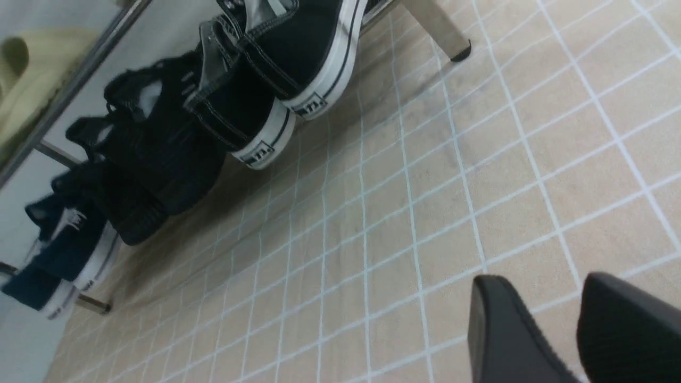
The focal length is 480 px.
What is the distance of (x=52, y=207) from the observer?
0.64m

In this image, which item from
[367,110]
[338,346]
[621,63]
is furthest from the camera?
[367,110]

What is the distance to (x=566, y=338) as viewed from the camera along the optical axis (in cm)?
24.1

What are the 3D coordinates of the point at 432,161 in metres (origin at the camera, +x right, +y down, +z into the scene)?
(0.065, -0.031, 0.384)

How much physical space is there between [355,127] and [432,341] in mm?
264

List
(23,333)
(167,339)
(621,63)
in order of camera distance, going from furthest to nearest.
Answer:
(23,333) → (167,339) → (621,63)

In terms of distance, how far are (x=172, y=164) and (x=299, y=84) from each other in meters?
0.18

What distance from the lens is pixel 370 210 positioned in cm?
40.9

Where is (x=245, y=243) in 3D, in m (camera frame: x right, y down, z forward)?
(-0.120, 0.049, 0.551)

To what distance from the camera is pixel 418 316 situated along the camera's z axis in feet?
1.03

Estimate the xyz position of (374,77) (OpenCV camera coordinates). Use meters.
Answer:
(0.026, -0.133, 0.526)

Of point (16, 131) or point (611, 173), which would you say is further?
point (16, 131)

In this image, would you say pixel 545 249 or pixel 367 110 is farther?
pixel 367 110

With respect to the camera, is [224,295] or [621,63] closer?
[621,63]

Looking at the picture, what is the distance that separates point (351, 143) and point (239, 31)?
14.9 cm

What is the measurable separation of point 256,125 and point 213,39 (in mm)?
103

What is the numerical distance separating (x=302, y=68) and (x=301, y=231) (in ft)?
0.54

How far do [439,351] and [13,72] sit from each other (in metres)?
0.62

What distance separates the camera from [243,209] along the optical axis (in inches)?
23.60

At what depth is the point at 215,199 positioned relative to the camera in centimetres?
69.0

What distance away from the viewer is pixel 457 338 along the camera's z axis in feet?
0.94

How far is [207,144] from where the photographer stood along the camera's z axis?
50.1 centimetres

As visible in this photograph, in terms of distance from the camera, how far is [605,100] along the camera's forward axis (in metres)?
0.30
